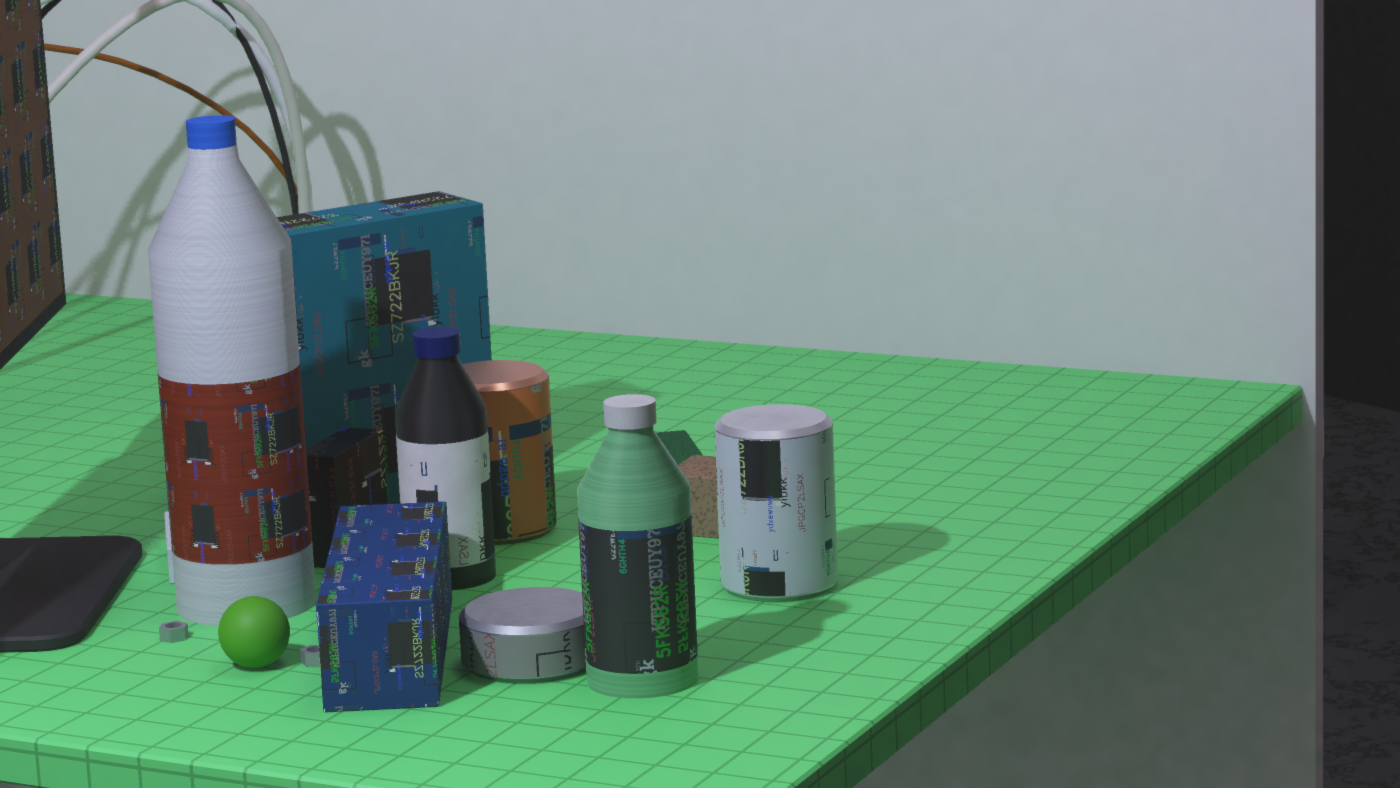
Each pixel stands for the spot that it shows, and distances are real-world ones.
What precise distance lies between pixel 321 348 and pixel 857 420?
44.6cm

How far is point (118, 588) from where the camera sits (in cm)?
233.0

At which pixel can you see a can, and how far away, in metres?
(776,502), 2.234 metres

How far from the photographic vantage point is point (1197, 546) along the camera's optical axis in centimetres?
279.3

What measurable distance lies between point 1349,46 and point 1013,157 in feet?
11.204

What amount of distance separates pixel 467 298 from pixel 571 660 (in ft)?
1.433

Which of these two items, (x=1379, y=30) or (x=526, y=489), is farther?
(x=1379, y=30)

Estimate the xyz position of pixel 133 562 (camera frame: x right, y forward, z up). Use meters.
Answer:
(-0.371, 2.376, -0.110)

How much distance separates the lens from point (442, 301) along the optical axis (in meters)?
2.478

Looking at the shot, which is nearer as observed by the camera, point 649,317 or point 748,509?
point 748,509

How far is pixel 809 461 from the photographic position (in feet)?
7.329

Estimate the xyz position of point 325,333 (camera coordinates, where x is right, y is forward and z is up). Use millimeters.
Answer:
(-251, 2432, 41)

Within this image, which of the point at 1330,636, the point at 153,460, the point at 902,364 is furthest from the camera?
the point at 1330,636

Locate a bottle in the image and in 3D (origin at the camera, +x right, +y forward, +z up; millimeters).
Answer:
[448, 452], at (-158, 2284, -37)

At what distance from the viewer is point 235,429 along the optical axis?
7.288 ft

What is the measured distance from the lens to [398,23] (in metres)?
3.001

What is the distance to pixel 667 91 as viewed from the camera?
2.904m

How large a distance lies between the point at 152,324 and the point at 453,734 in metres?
1.124

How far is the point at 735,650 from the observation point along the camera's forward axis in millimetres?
2165
